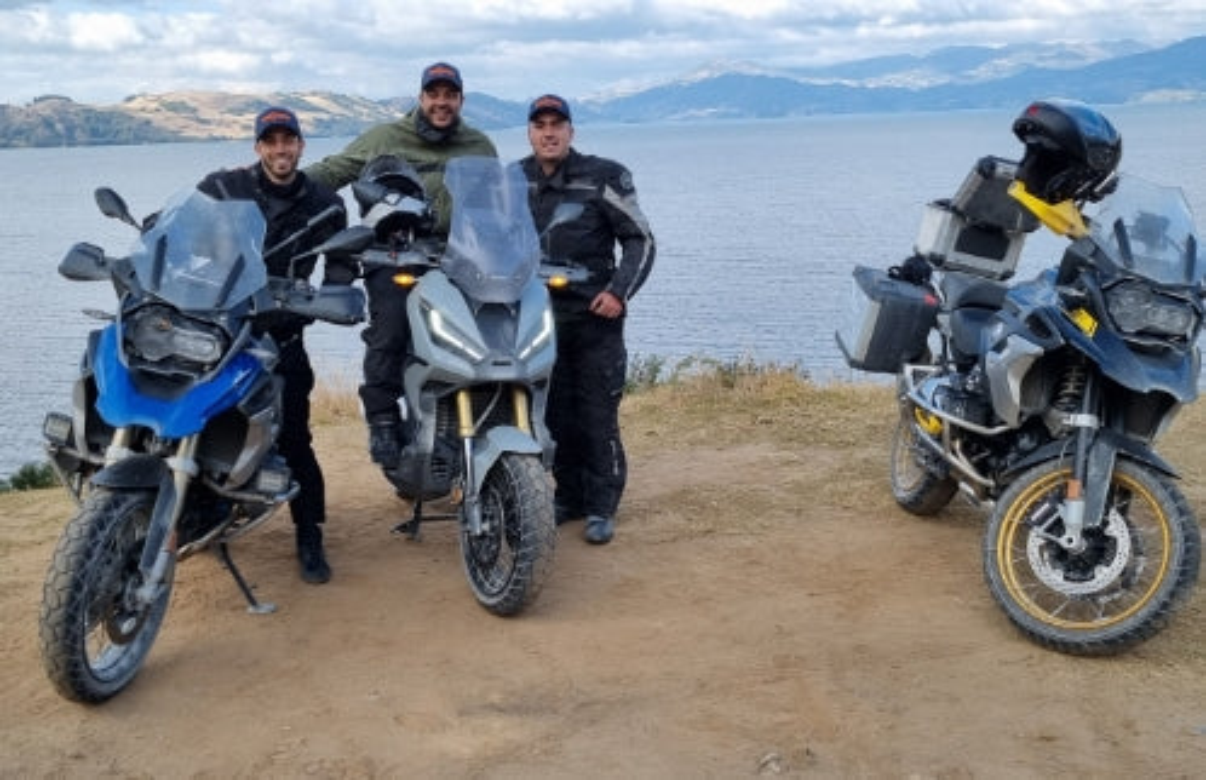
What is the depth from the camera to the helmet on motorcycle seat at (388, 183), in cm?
585.5
